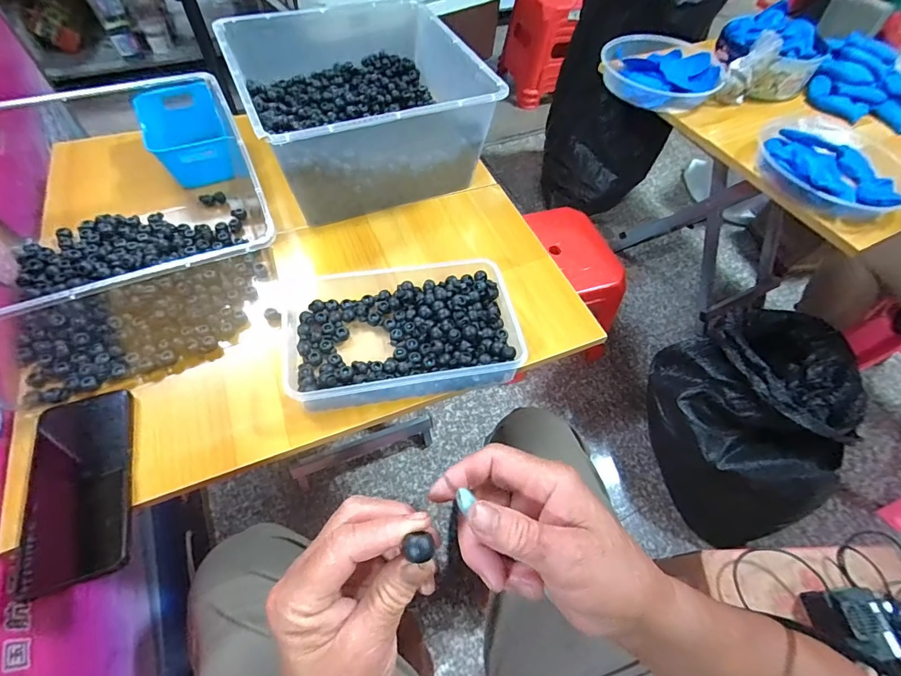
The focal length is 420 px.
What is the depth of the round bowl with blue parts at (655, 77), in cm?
82.1
